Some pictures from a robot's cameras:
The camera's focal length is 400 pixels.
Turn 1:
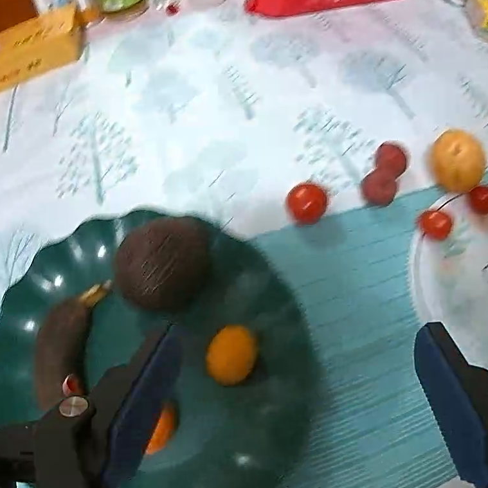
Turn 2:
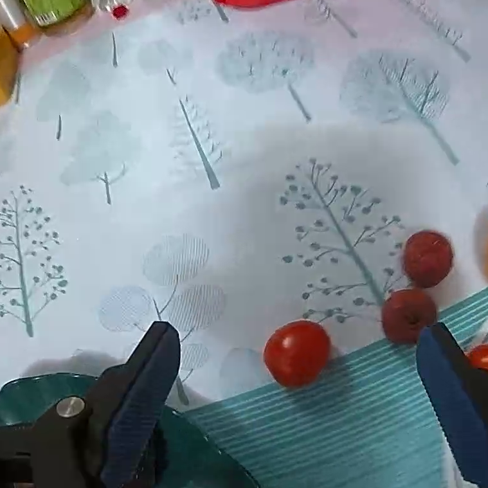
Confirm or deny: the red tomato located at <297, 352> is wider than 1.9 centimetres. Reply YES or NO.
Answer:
YES
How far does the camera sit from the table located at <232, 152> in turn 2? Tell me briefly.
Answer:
Depth: 27.5 centimetres.
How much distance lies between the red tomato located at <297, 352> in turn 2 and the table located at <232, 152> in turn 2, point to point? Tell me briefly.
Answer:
Approximately 15.0 centimetres.
